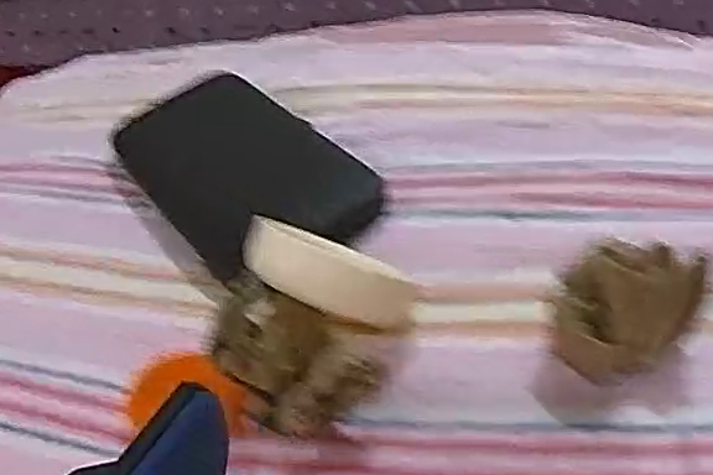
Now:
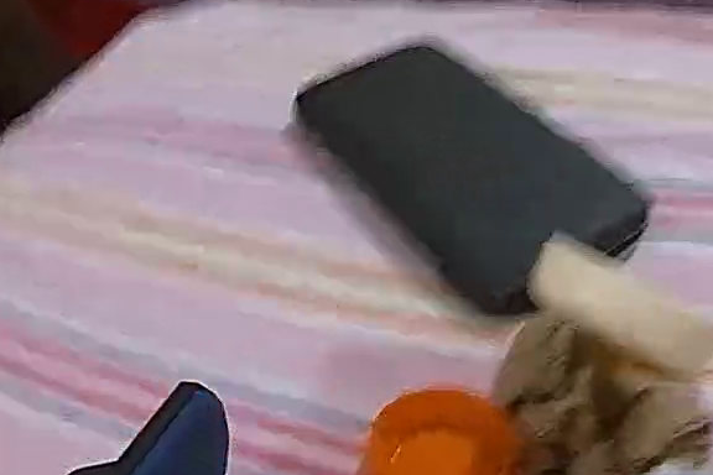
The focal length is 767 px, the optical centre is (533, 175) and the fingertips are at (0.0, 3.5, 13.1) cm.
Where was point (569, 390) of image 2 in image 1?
[267, 345]
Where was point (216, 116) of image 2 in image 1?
[57, 156]
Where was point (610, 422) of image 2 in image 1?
[301, 370]
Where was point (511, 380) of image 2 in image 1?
[216, 340]
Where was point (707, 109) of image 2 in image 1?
[468, 99]
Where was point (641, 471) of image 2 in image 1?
[330, 410]
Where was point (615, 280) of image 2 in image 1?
[311, 251]
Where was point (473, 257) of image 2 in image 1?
[231, 249]
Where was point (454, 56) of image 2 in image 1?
[250, 81]
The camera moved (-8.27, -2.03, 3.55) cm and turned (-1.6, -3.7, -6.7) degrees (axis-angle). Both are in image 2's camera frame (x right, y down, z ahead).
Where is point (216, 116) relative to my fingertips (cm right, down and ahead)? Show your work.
In image 1: (57, 156)
Lens distortion: too large to triangulate
Depth by eye: about 33.8 cm
Right of the camera: about -14.9 cm
Down from the camera: about -2.8 cm
Offset = (right, down, depth) - fingertips = (-14.9, -2.8, 33.8) - (0.0, 3.5, 13.1) = (-14.9, -6.3, 20.7) cm
Between the fingers? no
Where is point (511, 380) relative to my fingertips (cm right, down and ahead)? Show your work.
In image 1: (216, 340)
Lens distortion: too large to triangulate
Depth by eye: about 19.3 cm
Right of the camera = (x - centre x) * depth / focal length = (511 - 533) * 19.3 / 767 = -0.6 cm
Down from the camera = (y - centre y) * depth / focal length = (380 - 175) * 19.3 / 767 = 5.2 cm
Offset = (right, down, depth) - fingertips = (-0.6, 5.2, 19.3) - (0.0, 3.5, 13.1) = (-0.6, 1.7, 6.2) cm
Between the fingers? no
